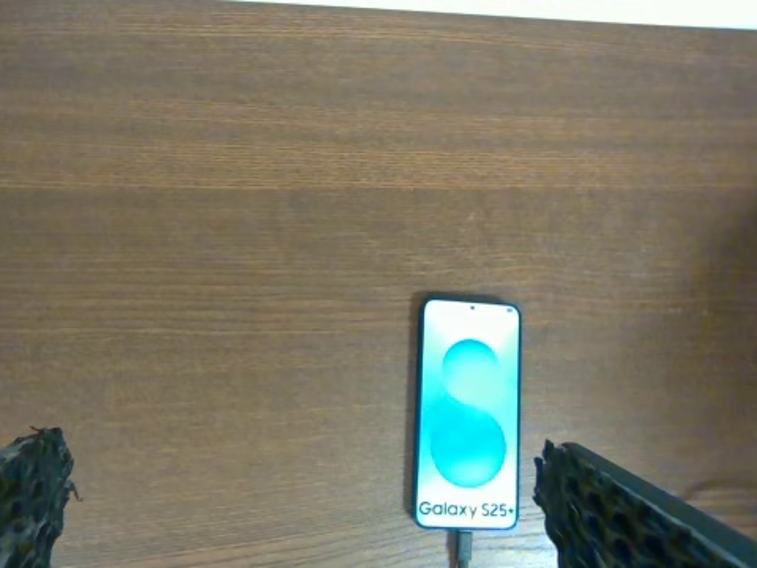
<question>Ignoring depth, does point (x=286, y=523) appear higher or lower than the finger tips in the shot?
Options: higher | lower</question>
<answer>lower</answer>
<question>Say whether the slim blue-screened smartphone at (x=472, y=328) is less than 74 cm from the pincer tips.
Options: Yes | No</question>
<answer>Yes</answer>
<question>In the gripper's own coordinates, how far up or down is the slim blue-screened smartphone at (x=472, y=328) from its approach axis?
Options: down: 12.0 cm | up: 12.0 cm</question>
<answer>down: 12.0 cm</answer>
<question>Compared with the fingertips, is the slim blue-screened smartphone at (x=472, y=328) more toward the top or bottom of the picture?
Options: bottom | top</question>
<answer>top</answer>
